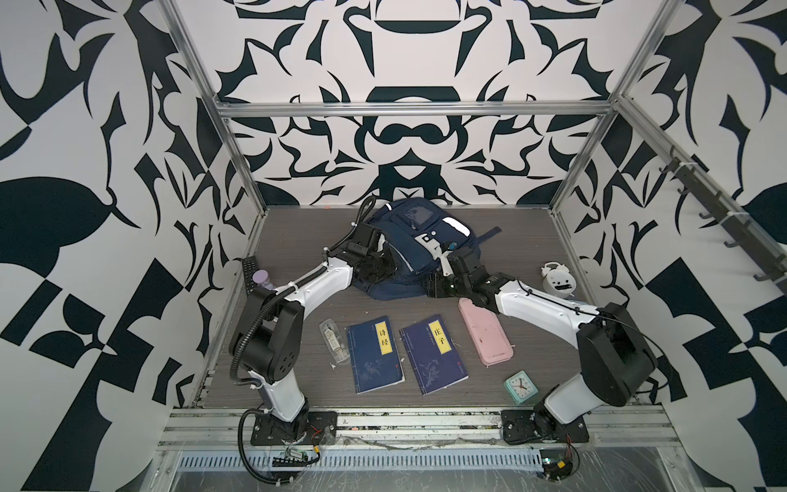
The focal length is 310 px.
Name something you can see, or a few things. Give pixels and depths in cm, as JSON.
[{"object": "aluminium frame rail", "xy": [191, 427], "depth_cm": 77.0}, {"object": "green square alarm clock", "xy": [520, 385], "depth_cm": 80.4}, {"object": "clear plastic pen box", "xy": [339, 349], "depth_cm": 86.6}, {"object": "black remote control", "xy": [249, 263], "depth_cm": 104.0}]
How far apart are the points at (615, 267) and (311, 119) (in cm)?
106.0
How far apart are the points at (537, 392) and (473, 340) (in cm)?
19.9
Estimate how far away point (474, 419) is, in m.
0.778
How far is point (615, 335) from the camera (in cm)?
50.4
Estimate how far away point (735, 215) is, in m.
0.598
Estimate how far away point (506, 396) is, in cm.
80.5
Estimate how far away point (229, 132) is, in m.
1.002
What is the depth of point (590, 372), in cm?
48.0
